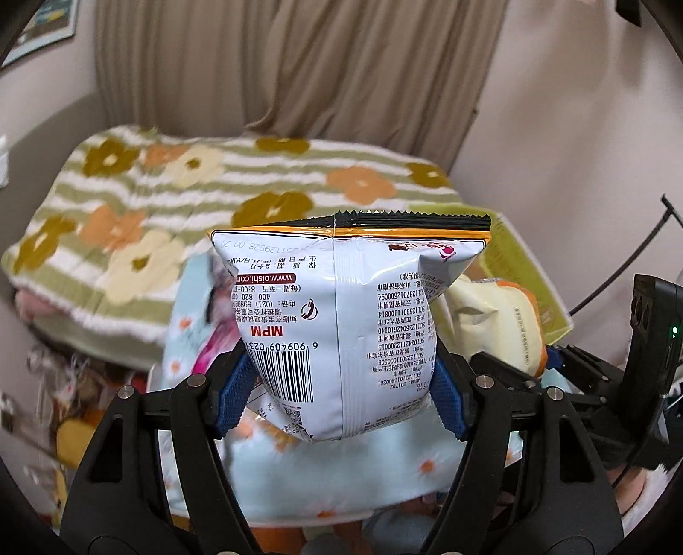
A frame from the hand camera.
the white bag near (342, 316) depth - 81 mm
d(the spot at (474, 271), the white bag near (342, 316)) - 535 mm
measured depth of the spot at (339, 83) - 1127 mm
